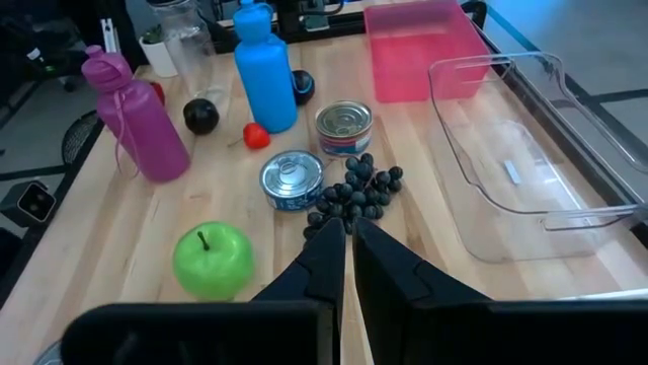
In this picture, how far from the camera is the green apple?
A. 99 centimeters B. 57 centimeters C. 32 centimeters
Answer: C
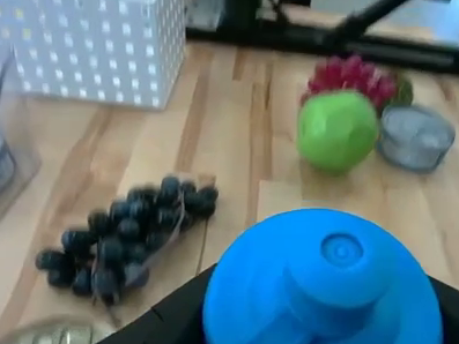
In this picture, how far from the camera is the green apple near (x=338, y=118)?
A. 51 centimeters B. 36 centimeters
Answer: B
